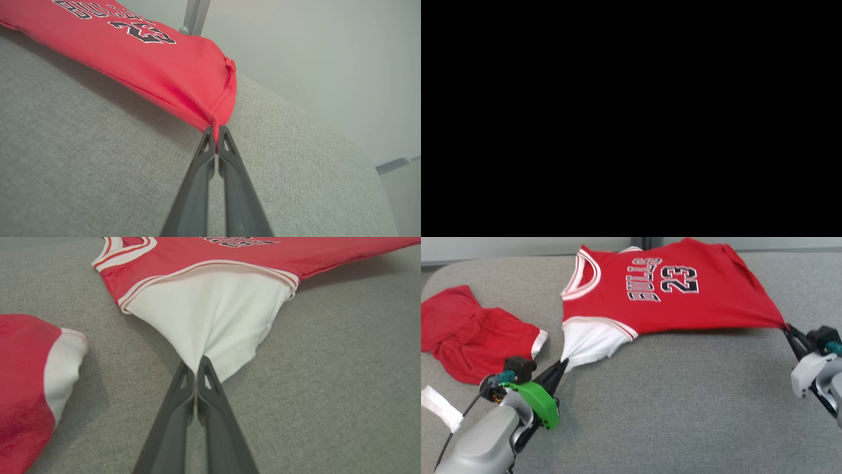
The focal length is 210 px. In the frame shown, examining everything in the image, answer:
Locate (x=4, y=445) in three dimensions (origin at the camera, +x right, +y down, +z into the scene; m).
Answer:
(-0.099, 0.044, 0.091)

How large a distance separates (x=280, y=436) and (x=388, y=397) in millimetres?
106

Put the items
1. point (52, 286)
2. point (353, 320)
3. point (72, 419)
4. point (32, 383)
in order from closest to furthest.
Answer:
point (32, 383) → point (72, 419) → point (52, 286) → point (353, 320)

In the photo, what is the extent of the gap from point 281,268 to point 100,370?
18.4 centimetres

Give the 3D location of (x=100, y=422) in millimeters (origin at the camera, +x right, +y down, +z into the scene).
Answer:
(-70, 43, 130)

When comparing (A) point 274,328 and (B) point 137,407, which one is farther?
(A) point 274,328

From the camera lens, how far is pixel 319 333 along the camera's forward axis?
207 millimetres

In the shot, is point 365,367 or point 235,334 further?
point 365,367

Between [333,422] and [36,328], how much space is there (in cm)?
20.6

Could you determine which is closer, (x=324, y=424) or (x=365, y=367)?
(x=324, y=424)

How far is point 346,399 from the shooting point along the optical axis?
0.573ft

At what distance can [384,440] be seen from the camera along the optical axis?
16.5 cm

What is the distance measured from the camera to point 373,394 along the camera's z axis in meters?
0.183

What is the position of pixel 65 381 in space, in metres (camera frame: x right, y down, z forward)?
(-0.069, 0.013, 0.095)

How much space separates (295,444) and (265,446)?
0.022 metres

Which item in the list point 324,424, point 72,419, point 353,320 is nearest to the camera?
point 72,419

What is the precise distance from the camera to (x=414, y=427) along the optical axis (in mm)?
175

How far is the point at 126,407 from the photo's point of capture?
138 mm

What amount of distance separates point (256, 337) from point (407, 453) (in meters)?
0.140

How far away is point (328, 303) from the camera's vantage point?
0.772 feet

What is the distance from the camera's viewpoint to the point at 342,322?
0.223 metres

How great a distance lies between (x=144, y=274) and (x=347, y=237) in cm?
26.2

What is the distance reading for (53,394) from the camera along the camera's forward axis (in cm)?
9.2
